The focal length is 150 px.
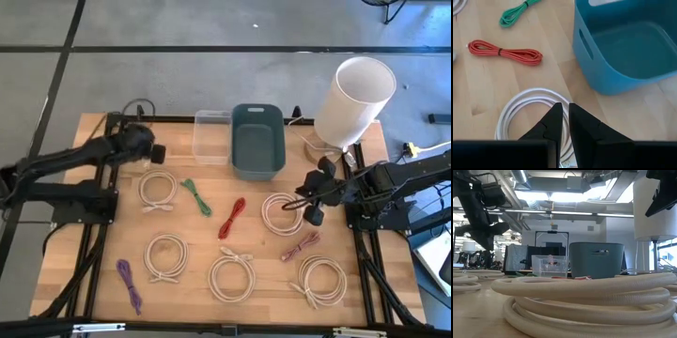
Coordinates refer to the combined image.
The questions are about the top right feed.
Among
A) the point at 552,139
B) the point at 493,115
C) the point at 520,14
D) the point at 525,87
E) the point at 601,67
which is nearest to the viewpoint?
the point at 552,139

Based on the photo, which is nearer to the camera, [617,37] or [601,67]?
[601,67]

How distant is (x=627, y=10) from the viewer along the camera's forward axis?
1.099 feet

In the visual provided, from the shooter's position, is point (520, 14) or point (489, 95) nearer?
point (489, 95)

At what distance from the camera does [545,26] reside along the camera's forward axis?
362mm

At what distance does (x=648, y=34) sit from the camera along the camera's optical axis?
0.38 meters

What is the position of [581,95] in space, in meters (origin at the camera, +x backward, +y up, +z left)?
(-0.303, -0.022, -0.032)

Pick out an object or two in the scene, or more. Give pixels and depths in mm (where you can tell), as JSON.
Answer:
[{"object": "cream-white round cable coil", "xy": [528, 116]}, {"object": "blue plastic bin", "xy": [627, 42], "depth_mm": 365}]

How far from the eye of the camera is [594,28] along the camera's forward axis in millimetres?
347

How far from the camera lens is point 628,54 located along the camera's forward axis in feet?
1.15

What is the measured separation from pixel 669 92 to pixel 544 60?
0.879ft

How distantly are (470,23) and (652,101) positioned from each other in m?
0.44

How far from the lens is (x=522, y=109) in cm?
27.6

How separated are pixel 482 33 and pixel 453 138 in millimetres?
229

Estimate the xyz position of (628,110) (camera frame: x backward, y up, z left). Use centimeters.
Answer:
(-30.3, -5.2, -12.2)

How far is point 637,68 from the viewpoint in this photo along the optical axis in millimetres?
339

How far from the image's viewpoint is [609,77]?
0.22 metres

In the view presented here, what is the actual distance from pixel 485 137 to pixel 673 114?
13.92 inches
